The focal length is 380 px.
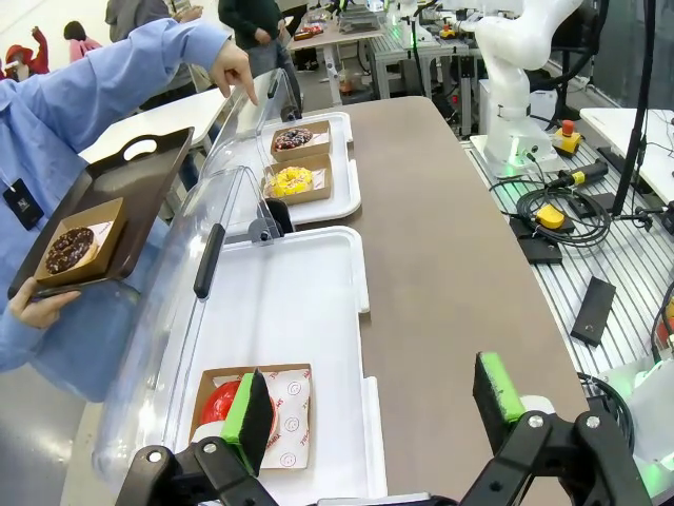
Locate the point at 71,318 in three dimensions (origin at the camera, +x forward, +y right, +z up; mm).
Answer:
(482, -406, -93)

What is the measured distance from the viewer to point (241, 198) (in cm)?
55.0

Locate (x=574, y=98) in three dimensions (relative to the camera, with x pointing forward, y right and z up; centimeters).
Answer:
(295.1, 230.4, 153.8)

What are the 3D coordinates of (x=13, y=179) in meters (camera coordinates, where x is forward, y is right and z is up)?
(0.426, -0.496, 0.120)

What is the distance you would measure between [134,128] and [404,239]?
4.457 ft

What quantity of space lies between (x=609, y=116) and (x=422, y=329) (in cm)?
107.9

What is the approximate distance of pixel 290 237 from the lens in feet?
2.053

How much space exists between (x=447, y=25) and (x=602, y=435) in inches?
107.74

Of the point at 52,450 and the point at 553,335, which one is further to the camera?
the point at 52,450

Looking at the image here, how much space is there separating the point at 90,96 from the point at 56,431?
5.611 feet

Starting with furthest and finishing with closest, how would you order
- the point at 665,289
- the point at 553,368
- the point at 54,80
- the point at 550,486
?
the point at 665,289, the point at 54,80, the point at 553,368, the point at 550,486

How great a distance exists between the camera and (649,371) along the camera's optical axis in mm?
461

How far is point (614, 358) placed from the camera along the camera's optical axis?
517mm

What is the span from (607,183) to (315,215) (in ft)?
2.602

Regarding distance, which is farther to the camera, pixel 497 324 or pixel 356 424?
pixel 497 324

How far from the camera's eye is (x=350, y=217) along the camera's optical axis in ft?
2.221

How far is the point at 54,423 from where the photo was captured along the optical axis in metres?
1.405

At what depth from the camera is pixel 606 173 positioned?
0.843 meters

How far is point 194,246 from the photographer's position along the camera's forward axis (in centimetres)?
38.6

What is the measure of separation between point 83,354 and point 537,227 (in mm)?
899

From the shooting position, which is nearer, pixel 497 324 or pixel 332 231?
pixel 497 324

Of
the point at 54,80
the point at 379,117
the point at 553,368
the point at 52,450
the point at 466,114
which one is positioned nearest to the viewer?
the point at 553,368

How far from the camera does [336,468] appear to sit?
36.8 centimetres
